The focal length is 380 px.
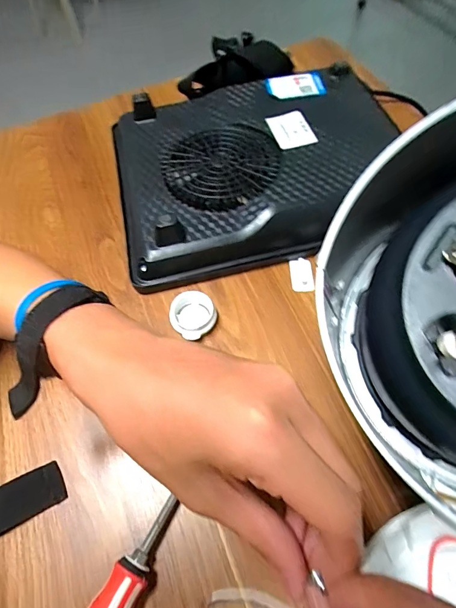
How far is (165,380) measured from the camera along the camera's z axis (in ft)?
0.56

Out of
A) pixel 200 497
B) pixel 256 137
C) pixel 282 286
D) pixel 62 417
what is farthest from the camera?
pixel 256 137

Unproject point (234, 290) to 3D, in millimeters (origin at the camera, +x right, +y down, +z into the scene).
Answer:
(7, -13, 385)

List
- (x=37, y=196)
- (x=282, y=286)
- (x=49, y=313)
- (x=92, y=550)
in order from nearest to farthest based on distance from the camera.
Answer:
(x=49, y=313) → (x=92, y=550) → (x=282, y=286) → (x=37, y=196)

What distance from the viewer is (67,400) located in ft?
1.10

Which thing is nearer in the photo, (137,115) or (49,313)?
(49,313)

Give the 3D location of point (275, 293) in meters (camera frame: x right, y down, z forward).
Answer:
(0.046, -0.011, 0.373)

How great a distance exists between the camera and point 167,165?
1.374 ft

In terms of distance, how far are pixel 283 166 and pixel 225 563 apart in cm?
35.2

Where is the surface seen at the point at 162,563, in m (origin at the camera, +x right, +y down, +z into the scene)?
(-0.047, 0.184, 0.270)

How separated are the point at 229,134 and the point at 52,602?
45.1 centimetres

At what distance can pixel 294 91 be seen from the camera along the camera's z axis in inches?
18.31

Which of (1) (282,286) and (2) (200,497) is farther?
(1) (282,286)

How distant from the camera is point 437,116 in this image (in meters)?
0.18

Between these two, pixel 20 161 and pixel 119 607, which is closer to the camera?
pixel 119 607

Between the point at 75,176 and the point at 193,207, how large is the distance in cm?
19.7

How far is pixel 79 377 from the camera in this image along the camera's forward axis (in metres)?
0.20

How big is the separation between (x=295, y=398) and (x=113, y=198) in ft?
1.24

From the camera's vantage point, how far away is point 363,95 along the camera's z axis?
0.44 m

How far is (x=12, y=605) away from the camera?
265 mm

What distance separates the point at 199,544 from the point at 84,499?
95mm

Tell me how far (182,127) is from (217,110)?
4.6 cm

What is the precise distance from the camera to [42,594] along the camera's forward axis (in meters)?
0.27
